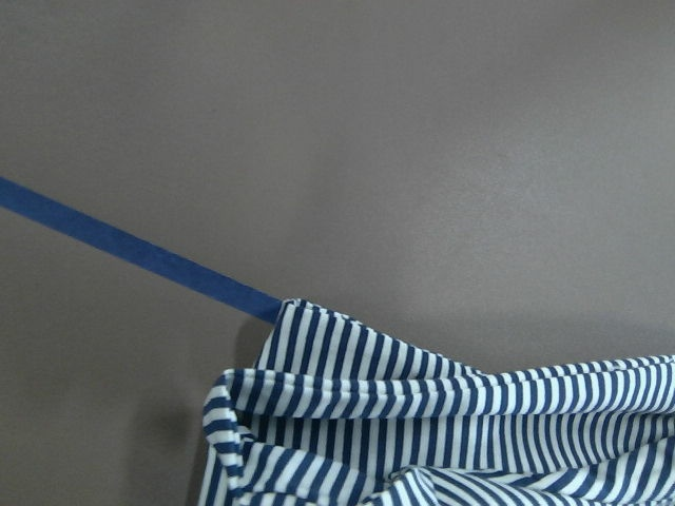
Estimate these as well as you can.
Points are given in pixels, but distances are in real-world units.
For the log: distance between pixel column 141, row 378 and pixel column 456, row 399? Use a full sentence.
The distance of pixel column 141, row 378 from pixel column 456, row 399 is about 11.8 centimetres.
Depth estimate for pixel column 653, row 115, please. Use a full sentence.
The distance between the lens and pixel column 653, row 115 is 25.8 centimetres.
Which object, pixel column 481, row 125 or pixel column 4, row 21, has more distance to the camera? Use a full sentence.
Comparing pixel column 4, row 21 and pixel column 481, row 125, the more distant object is pixel column 481, row 125.
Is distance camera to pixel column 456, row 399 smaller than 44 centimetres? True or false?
true
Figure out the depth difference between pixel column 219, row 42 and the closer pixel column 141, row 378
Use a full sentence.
How much farther pixel column 219, row 42 is than pixel column 141, row 378 from the camera: 2.8 centimetres.
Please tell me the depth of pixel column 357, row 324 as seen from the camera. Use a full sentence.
The depth of pixel column 357, row 324 is 19.5 centimetres.
